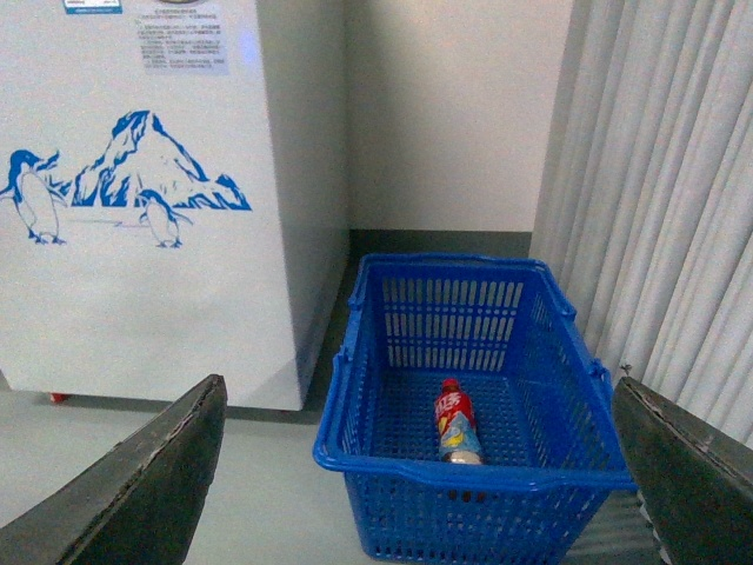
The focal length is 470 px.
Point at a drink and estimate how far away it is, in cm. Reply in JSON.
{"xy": [458, 421], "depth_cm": 73.5}
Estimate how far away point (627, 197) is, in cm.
71.2
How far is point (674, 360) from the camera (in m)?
0.595
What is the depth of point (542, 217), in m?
1.081
